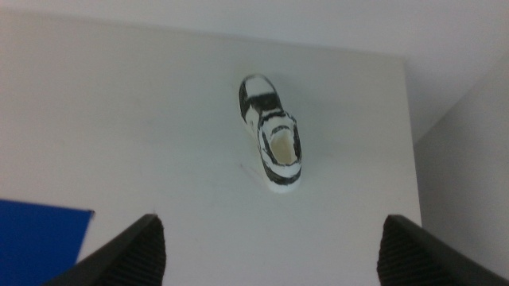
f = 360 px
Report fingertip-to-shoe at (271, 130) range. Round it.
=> ~0.30m.
